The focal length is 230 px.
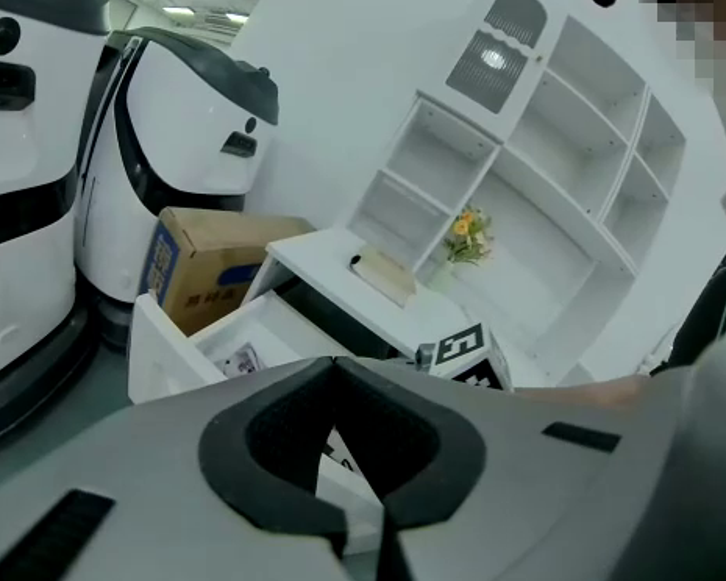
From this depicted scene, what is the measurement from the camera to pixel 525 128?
0.727m

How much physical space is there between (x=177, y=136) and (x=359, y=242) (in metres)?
0.638

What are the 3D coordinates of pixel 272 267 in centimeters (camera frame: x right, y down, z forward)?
(-18.7, -4.4, 46.4)

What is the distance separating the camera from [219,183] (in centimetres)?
61.7

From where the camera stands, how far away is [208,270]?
452 millimetres

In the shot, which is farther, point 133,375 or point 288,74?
point 288,74

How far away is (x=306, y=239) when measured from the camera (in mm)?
535

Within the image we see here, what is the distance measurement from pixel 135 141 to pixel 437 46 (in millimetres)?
1177

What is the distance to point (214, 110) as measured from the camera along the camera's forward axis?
0.422m

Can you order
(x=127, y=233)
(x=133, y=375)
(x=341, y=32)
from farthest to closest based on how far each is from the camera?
(x=341, y=32), (x=127, y=233), (x=133, y=375)

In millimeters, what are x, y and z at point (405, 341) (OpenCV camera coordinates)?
(76, 92, 432)

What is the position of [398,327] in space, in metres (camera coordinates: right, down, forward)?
(0.069, 0.072, 0.464)

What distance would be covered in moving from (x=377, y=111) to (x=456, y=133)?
371 millimetres

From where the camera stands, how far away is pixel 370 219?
940 mm

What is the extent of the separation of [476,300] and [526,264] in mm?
261

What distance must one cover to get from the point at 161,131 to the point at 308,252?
1.636 ft

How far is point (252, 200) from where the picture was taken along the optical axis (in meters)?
1.026

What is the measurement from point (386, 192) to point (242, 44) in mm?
1193

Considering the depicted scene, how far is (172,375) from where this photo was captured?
193mm

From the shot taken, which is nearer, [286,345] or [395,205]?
[286,345]

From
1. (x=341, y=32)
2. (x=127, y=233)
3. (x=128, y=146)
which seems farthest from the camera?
(x=341, y=32)

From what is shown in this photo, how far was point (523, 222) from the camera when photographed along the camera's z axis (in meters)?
0.862

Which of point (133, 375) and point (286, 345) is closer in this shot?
point (133, 375)
